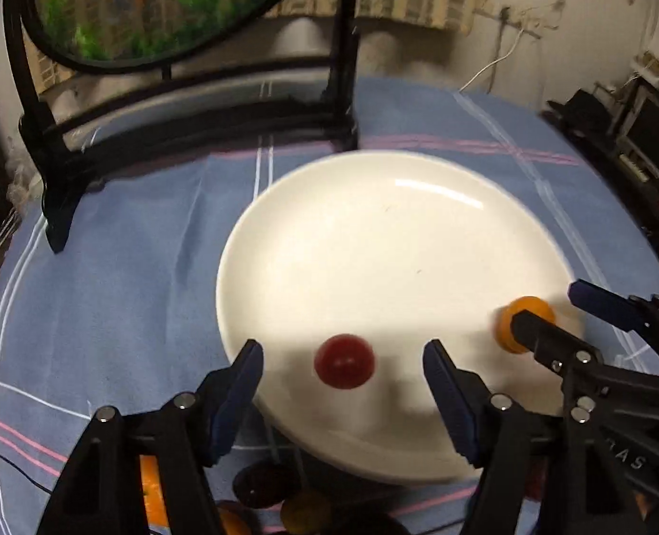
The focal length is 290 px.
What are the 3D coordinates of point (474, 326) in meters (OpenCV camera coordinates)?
(0.099, 0.040, 0.181)

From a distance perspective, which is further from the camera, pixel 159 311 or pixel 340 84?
pixel 340 84

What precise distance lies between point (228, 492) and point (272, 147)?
0.319 m

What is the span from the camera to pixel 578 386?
2.77 inches

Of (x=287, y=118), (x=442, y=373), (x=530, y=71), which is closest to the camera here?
(x=442, y=373)

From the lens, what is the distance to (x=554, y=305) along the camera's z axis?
0.174m

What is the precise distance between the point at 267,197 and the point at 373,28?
2.708ft

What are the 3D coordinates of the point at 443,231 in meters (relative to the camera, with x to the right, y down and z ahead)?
(0.095, -0.030, 0.229)

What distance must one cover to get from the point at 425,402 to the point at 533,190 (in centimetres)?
26.4

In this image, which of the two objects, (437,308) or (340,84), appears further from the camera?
(340,84)

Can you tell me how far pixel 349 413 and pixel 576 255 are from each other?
263 mm

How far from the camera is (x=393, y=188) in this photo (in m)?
0.246

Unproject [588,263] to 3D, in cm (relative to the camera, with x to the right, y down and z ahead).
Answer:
(26.2, -0.4, 21.1)

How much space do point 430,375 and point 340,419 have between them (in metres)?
0.064

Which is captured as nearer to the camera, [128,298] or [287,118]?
[128,298]

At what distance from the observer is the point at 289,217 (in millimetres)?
217

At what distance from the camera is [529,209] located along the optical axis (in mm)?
247

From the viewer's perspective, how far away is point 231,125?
0.262 meters

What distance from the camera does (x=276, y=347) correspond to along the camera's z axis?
165 millimetres

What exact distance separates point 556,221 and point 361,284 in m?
0.230

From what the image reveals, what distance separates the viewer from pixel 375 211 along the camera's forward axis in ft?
0.779

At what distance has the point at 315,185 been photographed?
230 mm

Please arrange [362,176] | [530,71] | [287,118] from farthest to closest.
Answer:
[530,71] > [287,118] > [362,176]
